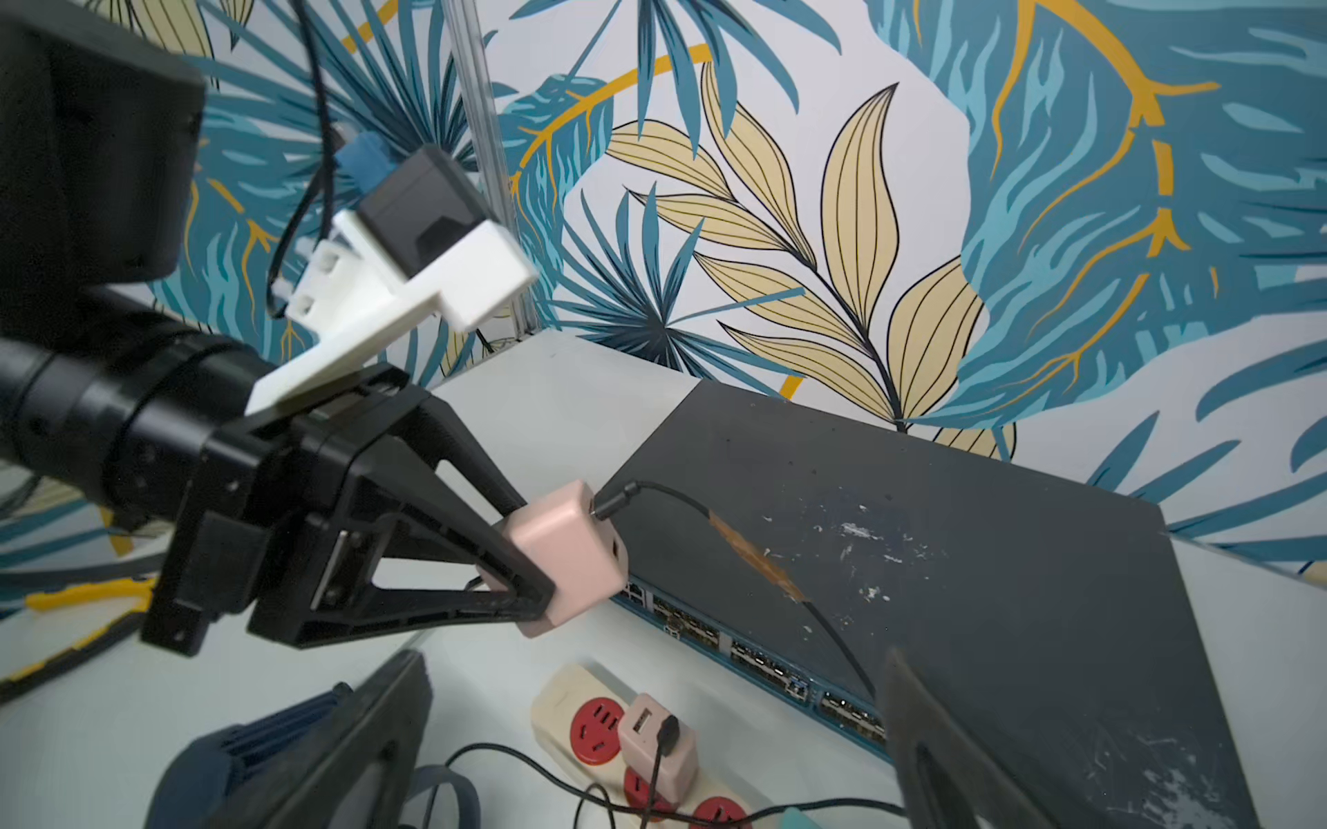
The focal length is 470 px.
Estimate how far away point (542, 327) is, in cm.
89.6
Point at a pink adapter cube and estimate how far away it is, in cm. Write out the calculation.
Position in the image: (574, 546)
Endpoints: (526, 505), (585, 611)
Apparent size = √((585 − 526)² + (611 − 505)²) = 121 px
Actual size ≈ 4.5 cm
Distance from the camera = focal length × actual size ÷ apparent size = 470 × 4.5 ÷ 121 = 17.5 cm
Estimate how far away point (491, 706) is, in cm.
34.4
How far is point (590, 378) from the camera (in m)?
0.71
